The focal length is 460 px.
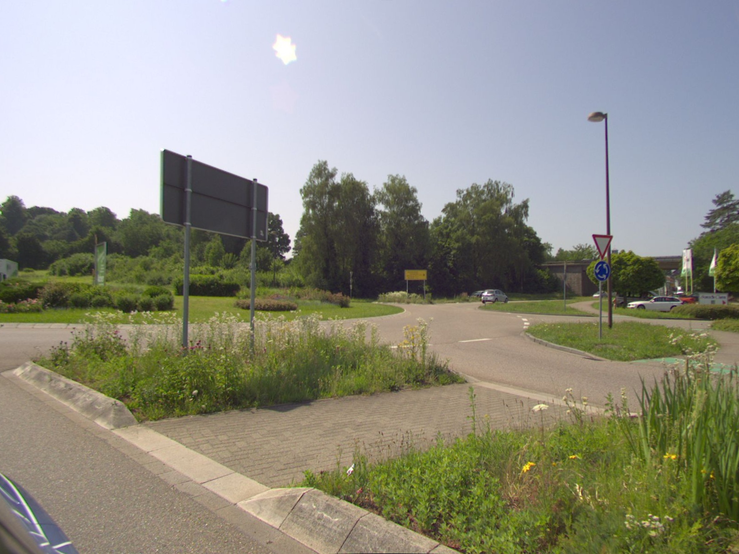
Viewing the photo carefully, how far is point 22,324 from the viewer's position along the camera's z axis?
52.8ft

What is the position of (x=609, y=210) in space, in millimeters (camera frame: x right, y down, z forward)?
(9247, -2488, 17359)

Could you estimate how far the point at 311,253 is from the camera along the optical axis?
211ft

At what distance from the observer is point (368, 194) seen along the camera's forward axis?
64142 millimetres

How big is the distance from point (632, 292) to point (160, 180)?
4492 centimetres

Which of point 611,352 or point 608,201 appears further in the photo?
point 608,201

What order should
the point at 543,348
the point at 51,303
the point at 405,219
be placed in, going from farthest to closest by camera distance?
the point at 405,219 → the point at 51,303 → the point at 543,348

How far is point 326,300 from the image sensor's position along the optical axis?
28.1 metres

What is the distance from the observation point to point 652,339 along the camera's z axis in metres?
13.0

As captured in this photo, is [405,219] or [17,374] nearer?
[17,374]

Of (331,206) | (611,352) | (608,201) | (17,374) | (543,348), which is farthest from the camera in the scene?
(331,206)

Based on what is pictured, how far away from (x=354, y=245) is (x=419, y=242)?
11.8 metres

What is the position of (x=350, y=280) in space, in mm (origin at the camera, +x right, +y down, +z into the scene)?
(-2241, 431, 55824)

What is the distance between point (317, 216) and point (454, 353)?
174 ft

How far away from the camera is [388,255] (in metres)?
69.8

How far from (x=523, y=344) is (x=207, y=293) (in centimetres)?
2882

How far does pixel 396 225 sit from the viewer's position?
6748cm

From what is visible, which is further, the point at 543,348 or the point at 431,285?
the point at 431,285

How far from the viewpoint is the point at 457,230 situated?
78013 millimetres

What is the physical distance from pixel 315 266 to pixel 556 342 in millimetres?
55006

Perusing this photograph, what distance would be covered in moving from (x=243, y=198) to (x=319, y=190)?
53.5 m

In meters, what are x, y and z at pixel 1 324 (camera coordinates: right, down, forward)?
(-12.36, 1.56, 16.08)

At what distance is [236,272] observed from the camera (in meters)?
77.6
